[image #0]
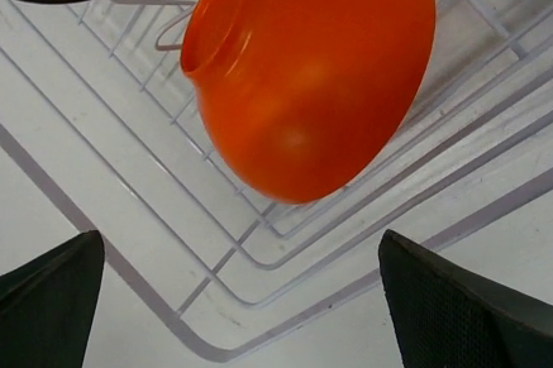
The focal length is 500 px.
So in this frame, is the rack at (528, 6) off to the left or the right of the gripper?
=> right
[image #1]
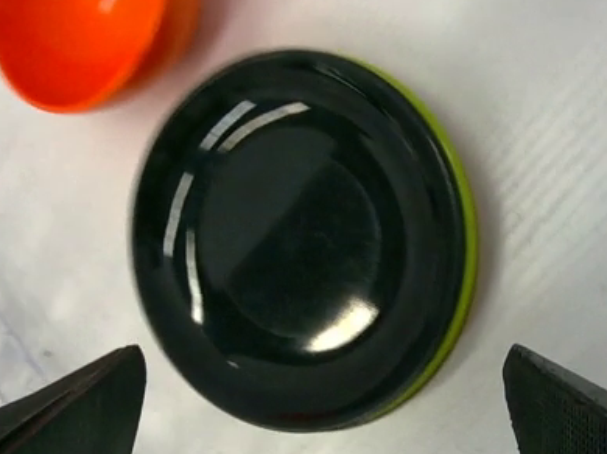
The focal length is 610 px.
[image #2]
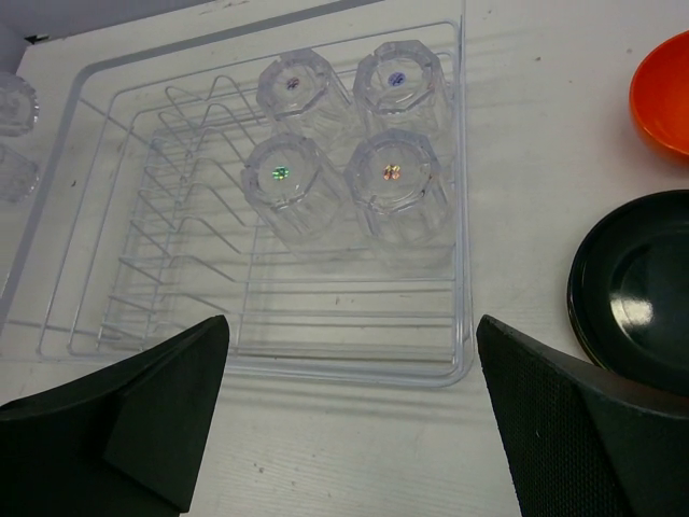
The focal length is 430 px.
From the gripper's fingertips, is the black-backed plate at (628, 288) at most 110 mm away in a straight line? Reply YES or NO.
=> NO
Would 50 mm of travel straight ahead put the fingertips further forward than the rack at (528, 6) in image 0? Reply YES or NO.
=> NO
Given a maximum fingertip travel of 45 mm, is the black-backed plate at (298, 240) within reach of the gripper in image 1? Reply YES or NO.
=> NO
